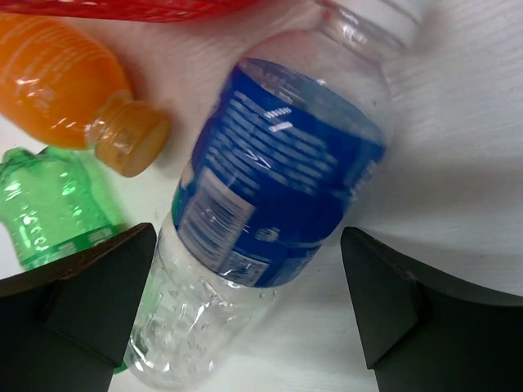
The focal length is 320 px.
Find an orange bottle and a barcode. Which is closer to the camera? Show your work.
Orange bottle: at (66, 93), depth ≈ 15.2 cm
Barcode: at (215, 218), depth ≈ 11.6 cm
Depths: 11.6 < 15.2
Answer: barcode
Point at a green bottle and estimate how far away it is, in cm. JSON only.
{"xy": [59, 210], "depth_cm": 21.3}
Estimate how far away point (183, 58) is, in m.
0.169
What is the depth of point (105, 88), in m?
0.161
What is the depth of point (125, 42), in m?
0.186
